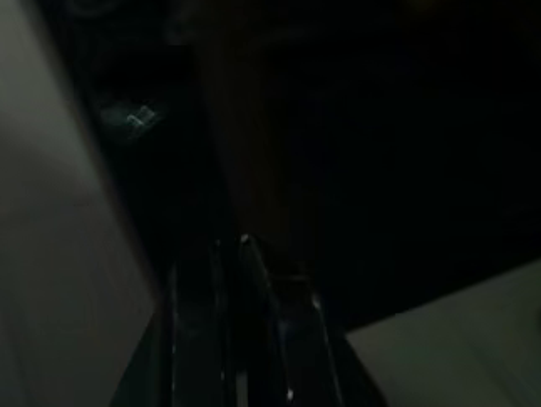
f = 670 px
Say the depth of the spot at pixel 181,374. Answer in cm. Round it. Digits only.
7
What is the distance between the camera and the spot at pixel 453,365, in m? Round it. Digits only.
0.91
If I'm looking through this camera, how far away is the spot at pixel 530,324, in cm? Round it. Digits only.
97
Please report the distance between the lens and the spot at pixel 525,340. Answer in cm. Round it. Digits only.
95
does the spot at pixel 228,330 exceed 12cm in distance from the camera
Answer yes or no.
no
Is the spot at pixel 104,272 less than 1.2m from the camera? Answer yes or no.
yes
